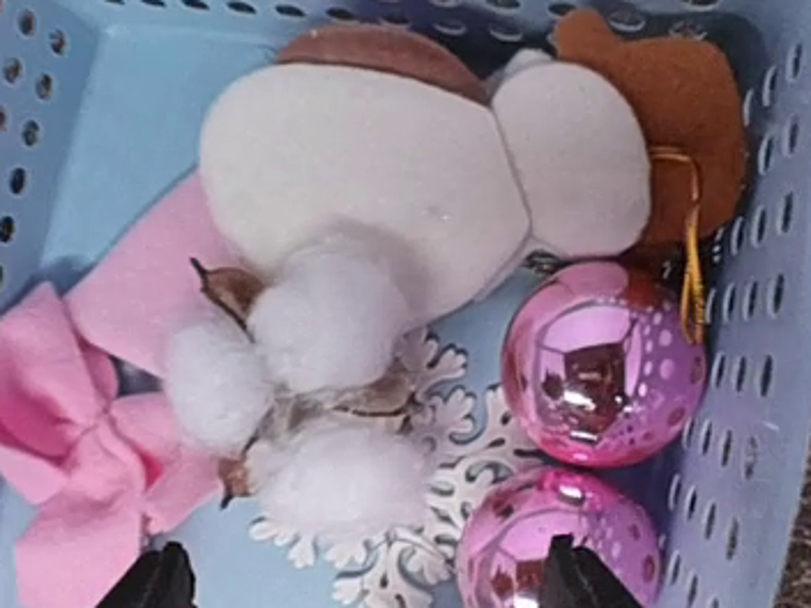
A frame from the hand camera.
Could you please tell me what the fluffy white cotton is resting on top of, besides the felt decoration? The white snowflake
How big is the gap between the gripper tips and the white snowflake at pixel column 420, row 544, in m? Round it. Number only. 0.11
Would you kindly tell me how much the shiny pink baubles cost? I'm sorry, but the price can't be told from the photo.
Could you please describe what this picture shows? A light blue plastic basket holds two shiny pink baubles, a pink bow, fluffy white cotton, a white snowflake and a soft white, brown and pink felt decoration.
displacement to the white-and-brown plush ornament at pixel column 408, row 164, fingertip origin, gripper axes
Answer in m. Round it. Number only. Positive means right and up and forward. (0.01, 0.02, 0.10)
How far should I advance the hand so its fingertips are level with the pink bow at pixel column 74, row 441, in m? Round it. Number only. 0.10
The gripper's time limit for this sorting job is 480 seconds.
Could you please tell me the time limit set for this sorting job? The time limit is 480 seconds.
